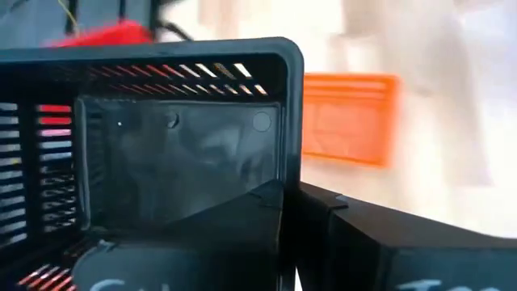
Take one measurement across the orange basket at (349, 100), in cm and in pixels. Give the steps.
True size ~ 12.3 cm
Edges: (343, 160), (351, 74)
Size in the image = sqrt((351 - 343)**2 + (160 - 74)**2) = 86 px
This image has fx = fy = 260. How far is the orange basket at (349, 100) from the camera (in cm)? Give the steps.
Depth = focal length * true size / size in the image = 260 * 12.3 / 86 = 37.2 cm
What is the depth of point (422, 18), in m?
0.350
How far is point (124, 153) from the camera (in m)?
0.209
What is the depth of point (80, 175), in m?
0.213
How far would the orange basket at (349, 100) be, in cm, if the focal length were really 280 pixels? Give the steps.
Depth = focal length * true size / size in the image = 280 * 12.3 / 86 = 40.0 cm
